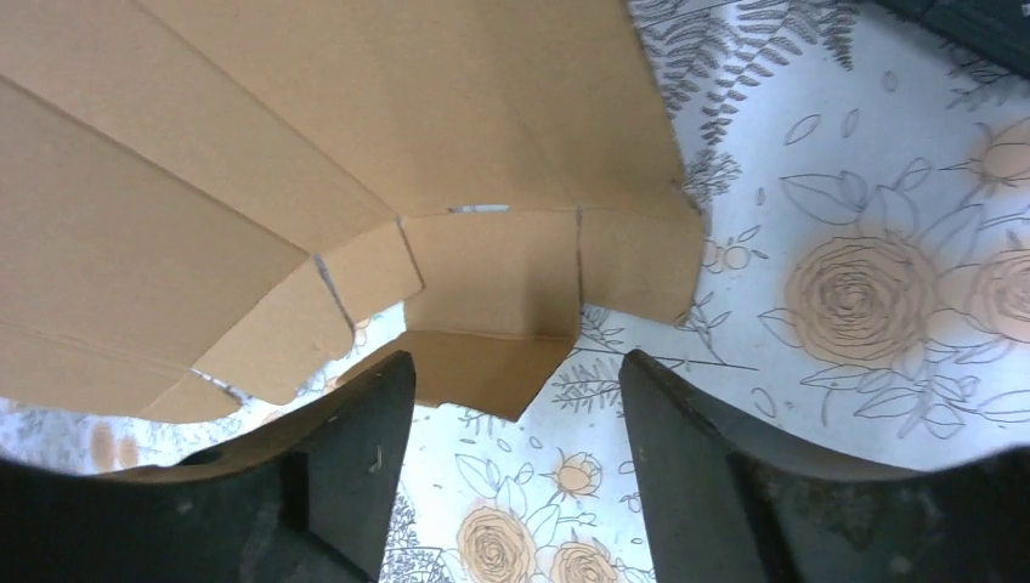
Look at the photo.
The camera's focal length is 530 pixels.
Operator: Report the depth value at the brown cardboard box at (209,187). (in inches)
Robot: ~8.0in
